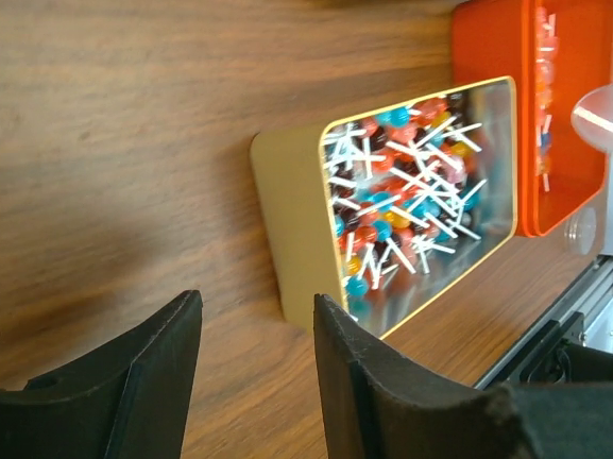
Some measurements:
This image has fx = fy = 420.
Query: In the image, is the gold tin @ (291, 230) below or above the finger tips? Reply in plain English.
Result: In the image, the gold tin @ (291, 230) is above the finger tips.
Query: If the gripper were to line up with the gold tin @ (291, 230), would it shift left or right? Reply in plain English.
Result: From the hand's current position, the gold tin @ (291, 230) is to the right.
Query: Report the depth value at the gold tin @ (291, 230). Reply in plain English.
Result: The gold tin @ (291, 230) sits 20.3 centimeters from the camera.
